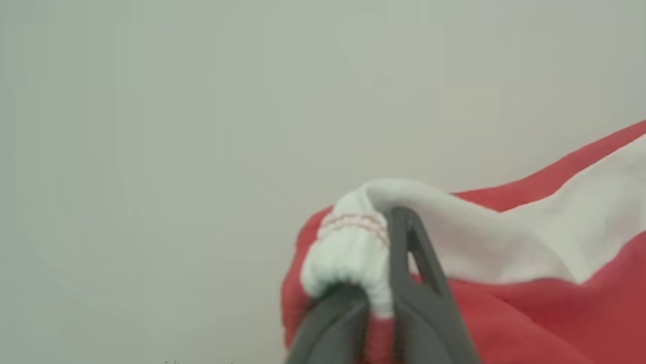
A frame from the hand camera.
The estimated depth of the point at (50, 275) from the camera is 0.286 m.
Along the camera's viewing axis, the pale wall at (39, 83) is 0.276 m out.
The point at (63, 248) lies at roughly 0.287 m from the camera.
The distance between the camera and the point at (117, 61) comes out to 0.283 m.
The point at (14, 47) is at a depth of 0.272 m.
